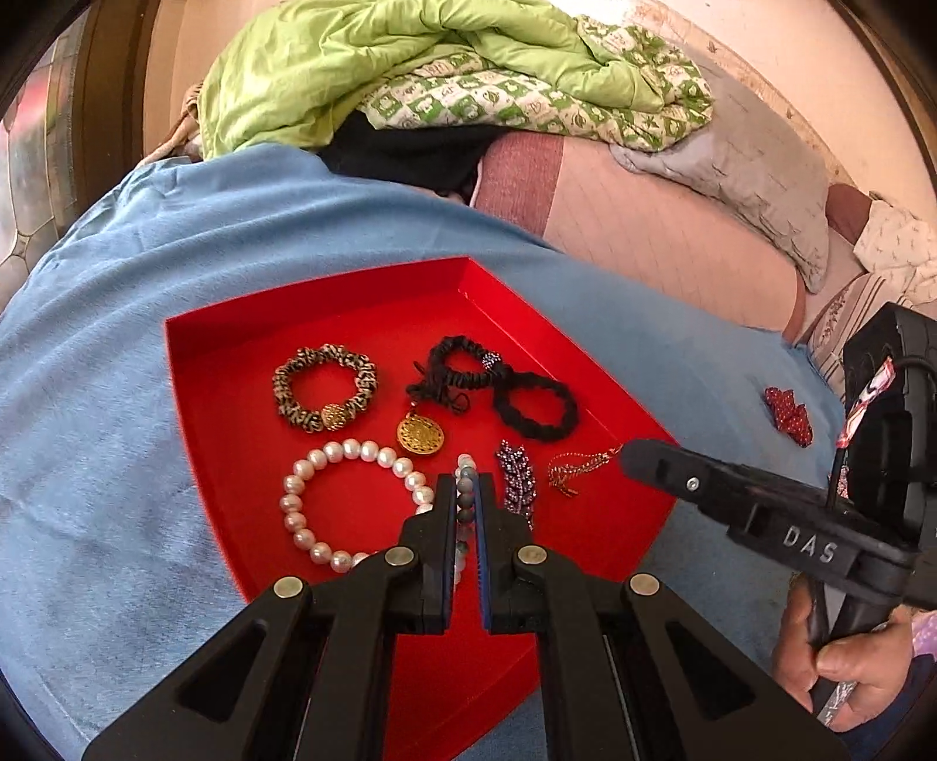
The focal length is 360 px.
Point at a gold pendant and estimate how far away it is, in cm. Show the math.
Pixel: (421, 434)
Opposite edges: (398, 425), (441, 445)
Span in the image = √((441 - 398)² + (445 - 425)²) = 47 px
True span ≈ 2.5 cm
Depth = focal length · true span / span in the image = 360 · 2.5 / 47 = 19.1 cm
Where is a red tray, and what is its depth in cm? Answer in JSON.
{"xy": [457, 682], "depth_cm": 11.0}
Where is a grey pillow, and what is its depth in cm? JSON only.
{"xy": [724, 154], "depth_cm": 39.1}
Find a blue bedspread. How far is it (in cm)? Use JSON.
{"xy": [262, 202], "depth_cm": 28.4}
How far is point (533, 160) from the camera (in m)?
0.43
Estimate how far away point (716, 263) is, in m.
0.50
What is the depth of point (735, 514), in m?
0.09
